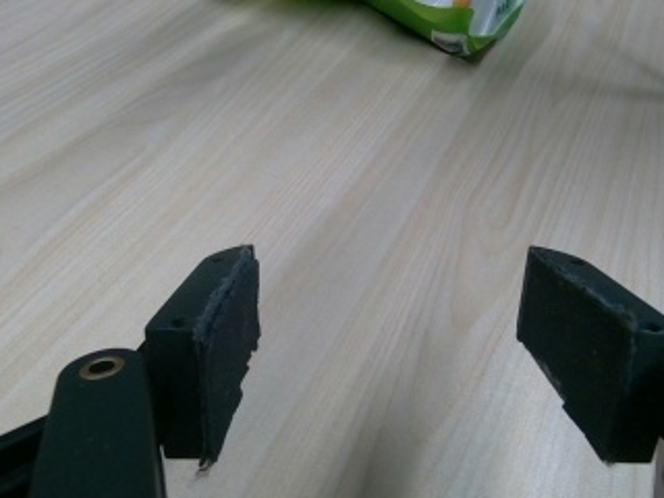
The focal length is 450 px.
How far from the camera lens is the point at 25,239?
18.2 cm

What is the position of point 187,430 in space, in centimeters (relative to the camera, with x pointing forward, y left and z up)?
(7.2, 2.3, -2.9)

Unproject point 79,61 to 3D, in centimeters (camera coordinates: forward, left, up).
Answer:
(25.7, 14.1, 10.5)

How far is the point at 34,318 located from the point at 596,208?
0.23 m

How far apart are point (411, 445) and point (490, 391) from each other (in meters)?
0.03

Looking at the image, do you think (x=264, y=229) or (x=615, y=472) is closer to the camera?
(x=615, y=472)

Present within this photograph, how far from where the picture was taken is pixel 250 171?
20.7 cm

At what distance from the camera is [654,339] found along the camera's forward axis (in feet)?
0.22

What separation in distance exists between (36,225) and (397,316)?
0.491 ft

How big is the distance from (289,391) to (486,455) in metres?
0.07

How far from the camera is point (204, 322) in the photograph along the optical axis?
72 mm

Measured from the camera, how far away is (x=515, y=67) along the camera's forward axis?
10.32 inches

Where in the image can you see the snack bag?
[451, 17]

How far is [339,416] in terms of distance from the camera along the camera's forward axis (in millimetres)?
143

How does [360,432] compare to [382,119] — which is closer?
[360,432]

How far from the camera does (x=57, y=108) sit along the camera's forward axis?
23.1cm

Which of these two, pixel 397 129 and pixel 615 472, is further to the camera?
pixel 397 129

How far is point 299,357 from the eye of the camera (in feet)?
0.51
